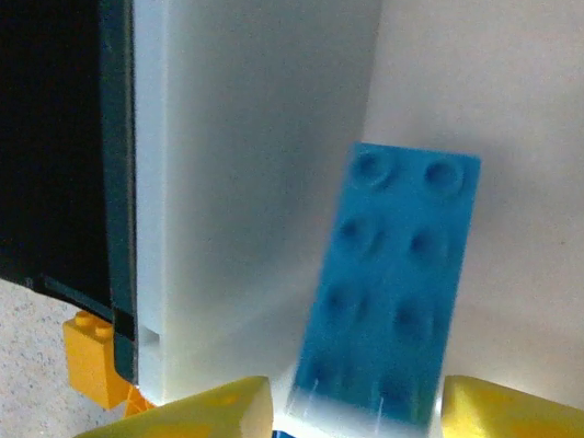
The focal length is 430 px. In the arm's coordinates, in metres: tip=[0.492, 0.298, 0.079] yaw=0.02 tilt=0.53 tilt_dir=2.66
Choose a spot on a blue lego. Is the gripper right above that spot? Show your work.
Blue lego: at (376, 336)
Spot straight below the gripper: (364, 388)
Offset right in the image ≈ 0.001 m
Offset up in the image ≈ 0.011 m
Image right, in the arm's axes = (cos(yaw), sin(yaw)) = (cos(0.02), sin(0.02)) = (1.000, 0.020)
Image up, in the arm's axes = (-sin(yaw), cos(yaw)) = (-0.020, 1.000)
Move = offset right * image right + offset up * image up = 0.001 * (1.000, 0.020) + 0.011 * (-0.020, 1.000) = (0.001, 0.011) m
New position = tip + move = (0.492, 0.298) + (0.001, 0.011) = (0.493, 0.309) m
Distance to move = sqrt(0.001^2 + 0.011^2) = 0.011 m
Lined up (within 0.02 m)? 0.011 < 0.02, so yes
